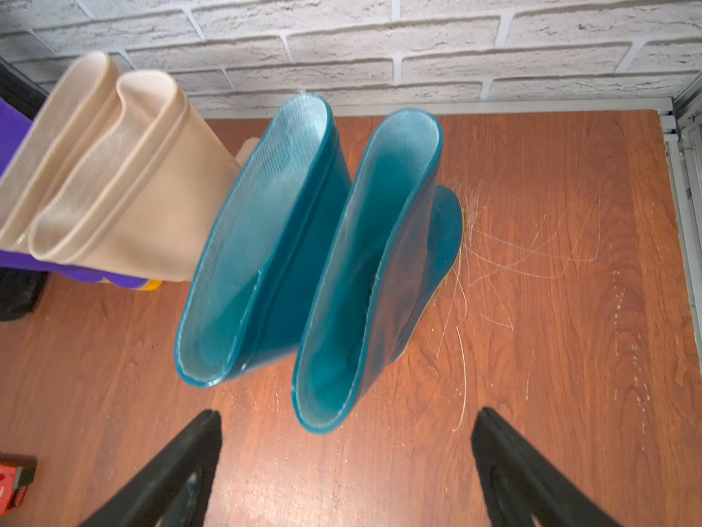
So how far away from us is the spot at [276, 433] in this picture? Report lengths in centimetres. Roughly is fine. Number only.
40
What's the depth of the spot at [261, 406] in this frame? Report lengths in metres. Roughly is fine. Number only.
0.41
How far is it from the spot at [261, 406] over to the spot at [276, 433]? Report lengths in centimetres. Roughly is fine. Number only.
4
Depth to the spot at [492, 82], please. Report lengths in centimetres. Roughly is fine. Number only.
46
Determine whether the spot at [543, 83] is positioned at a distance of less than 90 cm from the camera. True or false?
True
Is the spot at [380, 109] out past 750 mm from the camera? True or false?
False
